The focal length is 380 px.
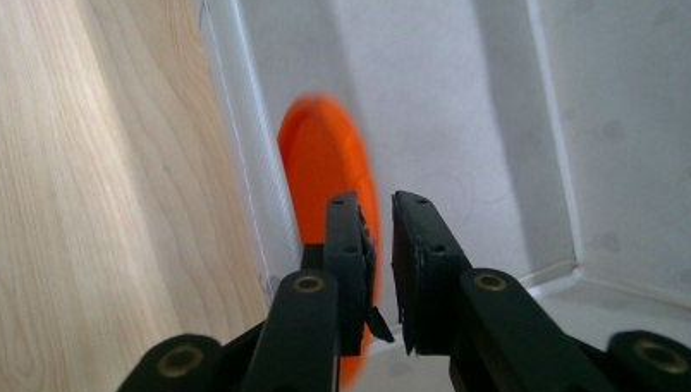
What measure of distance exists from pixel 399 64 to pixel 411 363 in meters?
0.248

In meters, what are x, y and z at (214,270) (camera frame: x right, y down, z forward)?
(-0.097, 0.055, 0.275)

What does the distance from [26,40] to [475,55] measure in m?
0.331

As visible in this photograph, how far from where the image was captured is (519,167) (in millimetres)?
327

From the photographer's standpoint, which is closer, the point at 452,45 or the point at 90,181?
the point at 90,181

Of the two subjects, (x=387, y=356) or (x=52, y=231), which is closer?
(x=52, y=231)

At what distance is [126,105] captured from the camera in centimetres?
26.1

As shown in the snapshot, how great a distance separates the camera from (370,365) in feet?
0.998

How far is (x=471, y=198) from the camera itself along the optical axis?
318 mm

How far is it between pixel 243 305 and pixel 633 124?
1.051 ft

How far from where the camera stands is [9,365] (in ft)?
0.814

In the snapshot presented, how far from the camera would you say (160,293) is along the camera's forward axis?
0.876ft

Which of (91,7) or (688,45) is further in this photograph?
(91,7)

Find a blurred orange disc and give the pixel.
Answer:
(317,171)

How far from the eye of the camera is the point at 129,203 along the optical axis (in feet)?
0.859

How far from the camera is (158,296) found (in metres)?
0.267

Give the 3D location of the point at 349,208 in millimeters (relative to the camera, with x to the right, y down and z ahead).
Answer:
(1, 3, 101)

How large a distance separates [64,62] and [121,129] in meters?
0.057
